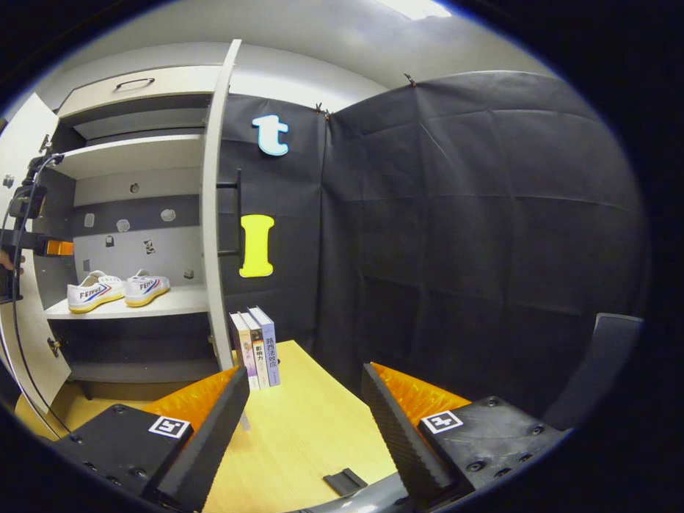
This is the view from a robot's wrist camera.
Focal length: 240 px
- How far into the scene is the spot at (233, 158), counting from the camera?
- The estimated depth of the spot at (233, 158) from the camera is 83.7 cm.
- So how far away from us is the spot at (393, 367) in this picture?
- The spot at (393, 367) sits 92.4 cm from the camera.
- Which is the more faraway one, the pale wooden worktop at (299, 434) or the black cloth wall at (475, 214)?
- Of the pale wooden worktop at (299, 434) and the black cloth wall at (475, 214), the one sitting further away is the black cloth wall.
